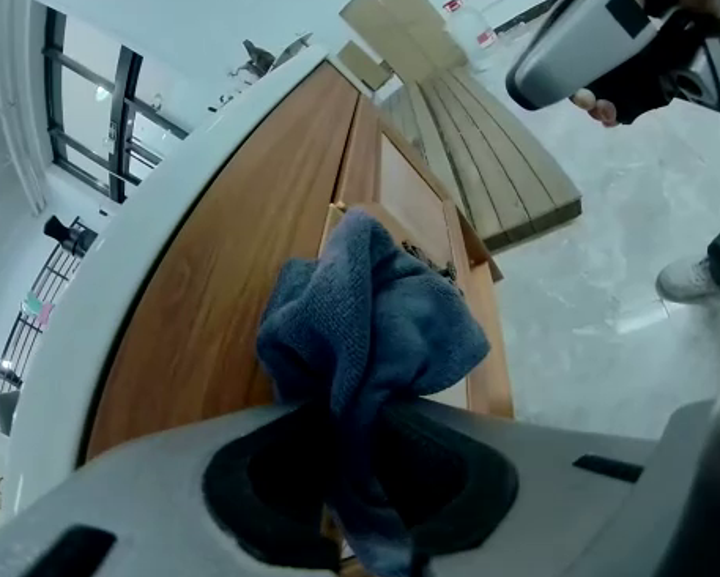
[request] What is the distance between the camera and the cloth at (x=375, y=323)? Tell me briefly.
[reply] Along the camera's viewing axis, the cloth at (x=375, y=323) is 3.8 inches out.
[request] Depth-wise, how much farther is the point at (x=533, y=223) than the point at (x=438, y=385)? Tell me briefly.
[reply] The point at (x=533, y=223) is farther from the camera than the point at (x=438, y=385) by 20.9 inches.
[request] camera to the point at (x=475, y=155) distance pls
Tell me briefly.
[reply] The point at (x=475, y=155) has a depth from the camera of 34.0 inches.
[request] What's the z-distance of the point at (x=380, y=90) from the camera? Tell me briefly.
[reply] The estimated depth of the point at (x=380, y=90) from the camera is 69.2 inches.
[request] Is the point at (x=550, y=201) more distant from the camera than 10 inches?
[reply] yes
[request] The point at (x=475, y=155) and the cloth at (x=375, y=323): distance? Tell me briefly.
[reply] Between the point at (x=475, y=155) and the cloth at (x=375, y=323), the distance is 42.1 inches.
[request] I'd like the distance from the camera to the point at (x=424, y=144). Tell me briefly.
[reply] The range from the camera to the point at (x=424, y=144) is 41.1 inches.
